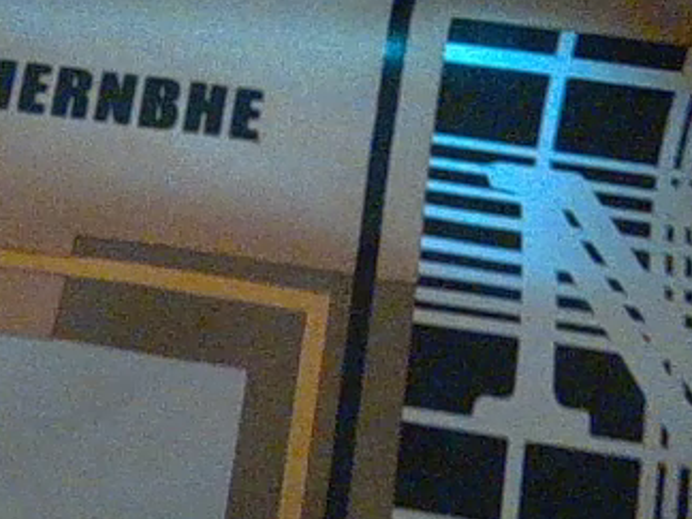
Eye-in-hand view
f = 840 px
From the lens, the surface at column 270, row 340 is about 4.4 in away.
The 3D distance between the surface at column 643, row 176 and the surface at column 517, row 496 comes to 1.9 in.
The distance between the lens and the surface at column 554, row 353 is 4.5 in.
